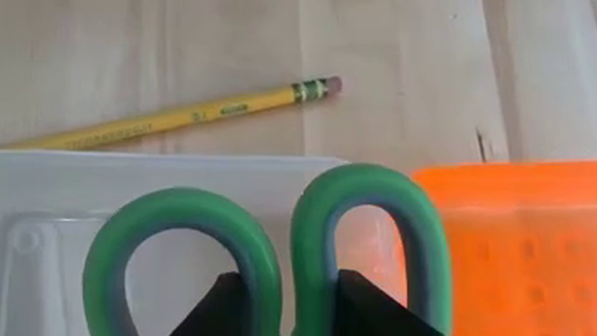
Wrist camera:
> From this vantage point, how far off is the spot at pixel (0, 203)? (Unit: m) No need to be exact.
0.16 m, roughly.
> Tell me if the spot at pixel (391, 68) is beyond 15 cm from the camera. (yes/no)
Yes
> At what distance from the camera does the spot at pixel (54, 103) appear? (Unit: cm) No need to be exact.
It's 18 cm away.
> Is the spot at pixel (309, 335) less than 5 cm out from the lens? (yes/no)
No
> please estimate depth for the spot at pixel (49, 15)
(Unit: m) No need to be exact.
Close to 0.20 m.
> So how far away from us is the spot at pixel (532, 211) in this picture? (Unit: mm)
Around 200 mm.
